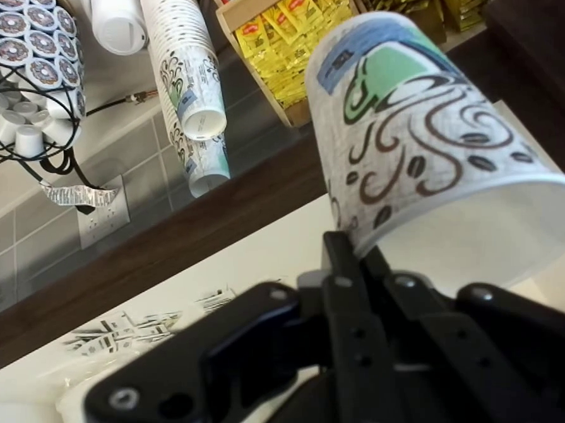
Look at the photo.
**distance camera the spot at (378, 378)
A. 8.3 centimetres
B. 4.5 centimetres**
A

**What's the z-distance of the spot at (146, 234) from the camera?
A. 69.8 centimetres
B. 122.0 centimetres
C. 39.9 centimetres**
C

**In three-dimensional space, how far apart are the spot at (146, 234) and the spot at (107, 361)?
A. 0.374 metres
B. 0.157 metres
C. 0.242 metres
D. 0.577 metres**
B

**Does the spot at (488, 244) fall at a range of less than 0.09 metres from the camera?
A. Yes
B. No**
B

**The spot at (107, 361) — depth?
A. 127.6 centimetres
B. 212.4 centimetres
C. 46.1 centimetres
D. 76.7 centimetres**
C

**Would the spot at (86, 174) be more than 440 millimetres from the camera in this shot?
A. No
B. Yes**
B

